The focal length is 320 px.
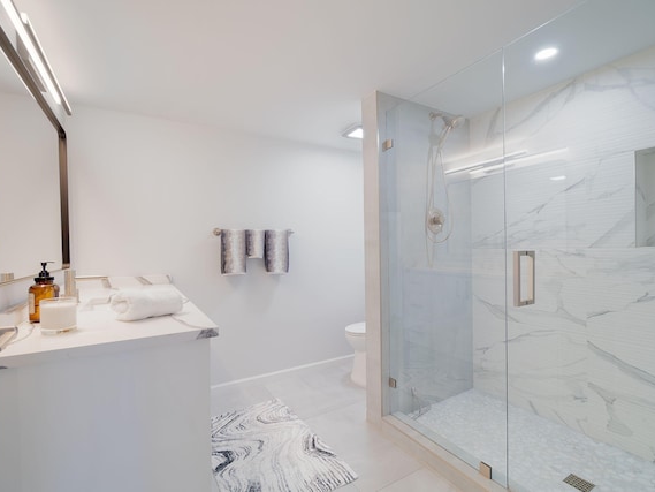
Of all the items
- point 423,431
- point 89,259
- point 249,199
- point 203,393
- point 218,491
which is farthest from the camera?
point 249,199

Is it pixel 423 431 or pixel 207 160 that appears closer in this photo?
pixel 423 431

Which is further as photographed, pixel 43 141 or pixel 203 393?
pixel 43 141

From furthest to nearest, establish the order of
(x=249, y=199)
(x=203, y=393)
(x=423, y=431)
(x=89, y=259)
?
(x=249, y=199)
(x=89, y=259)
(x=423, y=431)
(x=203, y=393)

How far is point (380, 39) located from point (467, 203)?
44.9 inches

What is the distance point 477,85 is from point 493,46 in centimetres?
29

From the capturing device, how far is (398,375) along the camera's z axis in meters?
2.13

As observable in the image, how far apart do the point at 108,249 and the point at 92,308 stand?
34.7 inches

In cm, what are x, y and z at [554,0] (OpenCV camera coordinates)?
(93, -101, 130)

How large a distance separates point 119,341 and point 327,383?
2007 millimetres

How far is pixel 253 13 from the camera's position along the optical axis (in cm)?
137

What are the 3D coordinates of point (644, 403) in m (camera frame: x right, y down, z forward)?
(1.65, 0.82, 1.64)

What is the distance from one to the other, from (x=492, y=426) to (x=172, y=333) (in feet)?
6.15

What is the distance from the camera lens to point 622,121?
1699mm

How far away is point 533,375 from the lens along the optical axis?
2028 mm

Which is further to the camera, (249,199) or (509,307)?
(249,199)

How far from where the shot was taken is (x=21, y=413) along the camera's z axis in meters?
0.94

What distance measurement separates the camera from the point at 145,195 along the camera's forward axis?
2394 mm

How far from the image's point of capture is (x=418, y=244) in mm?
2167

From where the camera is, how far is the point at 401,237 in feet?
7.08

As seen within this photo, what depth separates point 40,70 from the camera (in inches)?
61.0

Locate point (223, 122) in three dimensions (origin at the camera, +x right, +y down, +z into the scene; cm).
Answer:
(-80, -95, 251)

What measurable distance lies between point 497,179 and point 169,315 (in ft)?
6.58
